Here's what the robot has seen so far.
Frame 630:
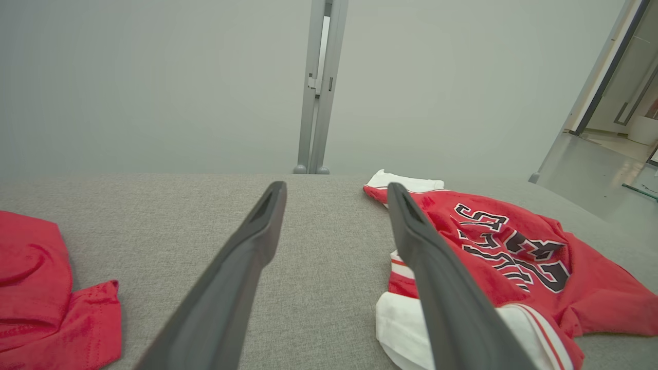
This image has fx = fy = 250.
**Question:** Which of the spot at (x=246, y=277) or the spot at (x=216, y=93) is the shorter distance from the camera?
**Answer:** spot at (x=246, y=277)

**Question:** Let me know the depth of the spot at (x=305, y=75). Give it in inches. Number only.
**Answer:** 25.9

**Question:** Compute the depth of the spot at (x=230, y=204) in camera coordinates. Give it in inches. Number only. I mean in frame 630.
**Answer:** 13.2

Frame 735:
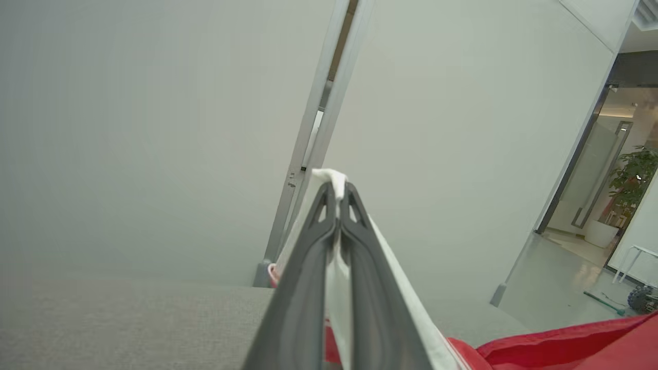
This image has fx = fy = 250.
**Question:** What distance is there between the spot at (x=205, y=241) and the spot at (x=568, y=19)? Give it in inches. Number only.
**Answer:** 50.9

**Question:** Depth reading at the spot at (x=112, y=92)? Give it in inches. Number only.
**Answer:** 20.4

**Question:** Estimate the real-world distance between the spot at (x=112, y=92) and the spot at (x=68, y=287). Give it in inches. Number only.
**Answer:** 15.8

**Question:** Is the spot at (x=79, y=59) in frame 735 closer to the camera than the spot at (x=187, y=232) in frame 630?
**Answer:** no

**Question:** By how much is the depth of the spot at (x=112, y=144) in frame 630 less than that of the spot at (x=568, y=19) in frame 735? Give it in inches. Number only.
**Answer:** 5.6

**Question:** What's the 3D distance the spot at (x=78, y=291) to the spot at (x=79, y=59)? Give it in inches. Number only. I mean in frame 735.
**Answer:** 18.1

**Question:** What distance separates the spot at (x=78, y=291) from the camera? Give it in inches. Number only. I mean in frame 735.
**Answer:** 12.5

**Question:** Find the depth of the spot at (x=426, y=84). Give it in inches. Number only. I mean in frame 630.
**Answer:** 28.9

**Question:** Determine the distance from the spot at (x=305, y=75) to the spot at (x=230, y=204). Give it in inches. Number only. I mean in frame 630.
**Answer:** 17.6

